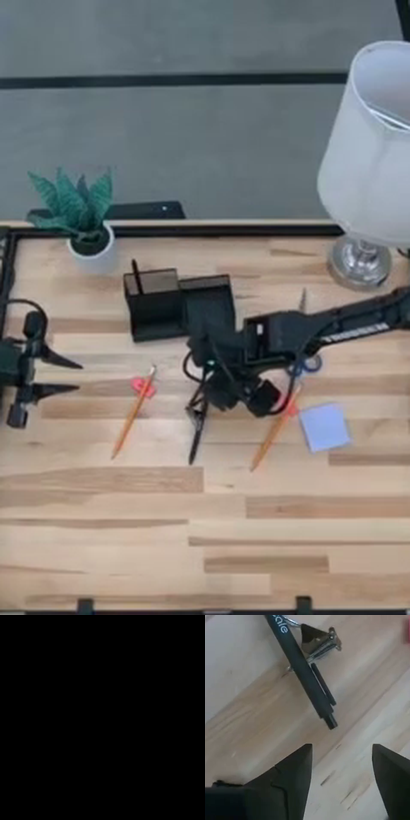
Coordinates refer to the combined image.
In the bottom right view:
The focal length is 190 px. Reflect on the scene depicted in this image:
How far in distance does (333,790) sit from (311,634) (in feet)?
0.398

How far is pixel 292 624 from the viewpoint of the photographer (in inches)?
5.16

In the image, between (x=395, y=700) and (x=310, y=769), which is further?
(x=395, y=700)

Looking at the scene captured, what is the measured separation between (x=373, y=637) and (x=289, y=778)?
13.4 cm

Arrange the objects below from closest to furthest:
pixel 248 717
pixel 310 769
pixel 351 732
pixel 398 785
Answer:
1. pixel 398 785
2. pixel 310 769
3. pixel 248 717
4. pixel 351 732

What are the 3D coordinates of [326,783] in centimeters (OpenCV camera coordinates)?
(1.6, 5.5, 15.2)

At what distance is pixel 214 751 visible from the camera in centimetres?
12.8

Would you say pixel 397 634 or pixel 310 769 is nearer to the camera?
pixel 310 769

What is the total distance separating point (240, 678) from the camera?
0.418 ft

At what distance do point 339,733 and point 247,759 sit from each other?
72mm

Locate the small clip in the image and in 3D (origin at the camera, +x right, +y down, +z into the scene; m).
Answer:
[319,642], at (0.007, -0.044, 0.107)

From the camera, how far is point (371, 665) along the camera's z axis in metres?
0.150

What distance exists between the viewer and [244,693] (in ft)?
0.423

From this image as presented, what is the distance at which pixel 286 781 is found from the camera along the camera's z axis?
0.063 meters

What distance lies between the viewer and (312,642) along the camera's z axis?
0.353 ft

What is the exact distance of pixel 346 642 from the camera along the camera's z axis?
142 mm

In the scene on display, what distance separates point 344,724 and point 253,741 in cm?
7.1

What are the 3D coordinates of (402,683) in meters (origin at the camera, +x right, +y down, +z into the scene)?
(0.086, -0.031, 0.159)
